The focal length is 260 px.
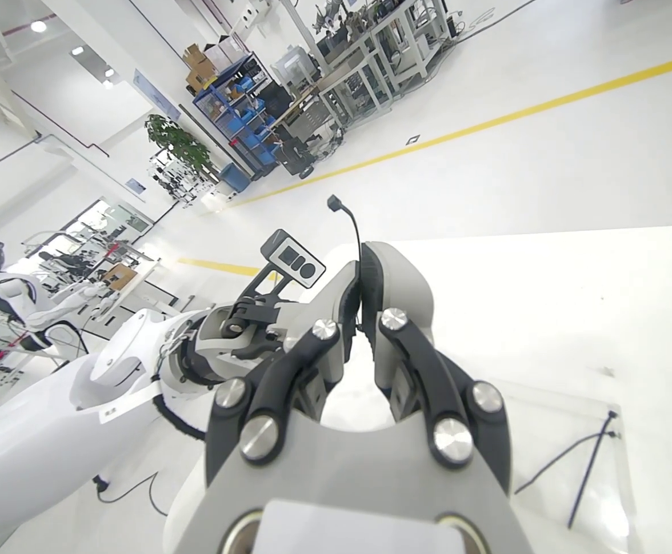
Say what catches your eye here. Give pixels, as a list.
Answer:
- black zip tie (354, 227)
- clear plastic bag (611, 490)

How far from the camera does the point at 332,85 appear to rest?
3335 millimetres

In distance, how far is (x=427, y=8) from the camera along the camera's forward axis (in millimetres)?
2946

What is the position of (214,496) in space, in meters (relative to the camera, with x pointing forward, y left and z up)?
(0.056, 0.023, -0.043)

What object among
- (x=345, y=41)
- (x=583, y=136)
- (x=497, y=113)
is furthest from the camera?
(x=345, y=41)

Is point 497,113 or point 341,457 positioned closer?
point 341,457

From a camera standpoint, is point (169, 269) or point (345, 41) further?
point (169, 269)

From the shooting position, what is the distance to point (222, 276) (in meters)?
3.098

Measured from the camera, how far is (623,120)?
1108 mm

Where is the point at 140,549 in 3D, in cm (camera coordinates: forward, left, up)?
(155.6, 102.3, -143.7)

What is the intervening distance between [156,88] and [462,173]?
5250 mm

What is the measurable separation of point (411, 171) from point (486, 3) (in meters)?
3.616

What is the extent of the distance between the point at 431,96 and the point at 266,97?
2.905 m

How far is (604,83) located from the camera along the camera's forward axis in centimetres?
129.2

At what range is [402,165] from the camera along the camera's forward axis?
7.046 ft

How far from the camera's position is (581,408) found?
222mm

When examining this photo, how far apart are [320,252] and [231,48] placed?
4.572m

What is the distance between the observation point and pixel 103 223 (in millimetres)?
5882
